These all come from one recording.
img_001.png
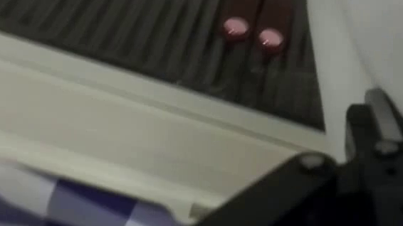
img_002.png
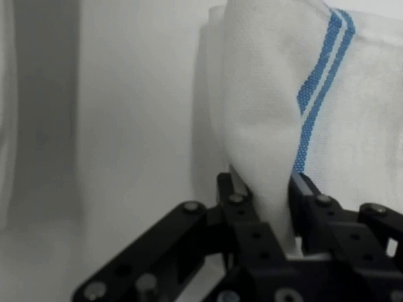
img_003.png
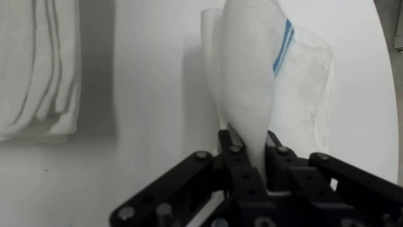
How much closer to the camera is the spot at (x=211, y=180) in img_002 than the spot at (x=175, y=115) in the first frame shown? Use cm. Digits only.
10.7
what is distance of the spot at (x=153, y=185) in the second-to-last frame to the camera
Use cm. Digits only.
17.9
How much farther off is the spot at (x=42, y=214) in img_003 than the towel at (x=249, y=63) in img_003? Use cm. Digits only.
6.1
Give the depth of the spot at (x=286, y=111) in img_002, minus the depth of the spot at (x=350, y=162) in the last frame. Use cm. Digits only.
-16.0
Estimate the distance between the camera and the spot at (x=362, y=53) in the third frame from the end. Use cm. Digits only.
15.9
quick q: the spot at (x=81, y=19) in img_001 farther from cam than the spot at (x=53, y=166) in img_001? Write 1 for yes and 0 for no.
1
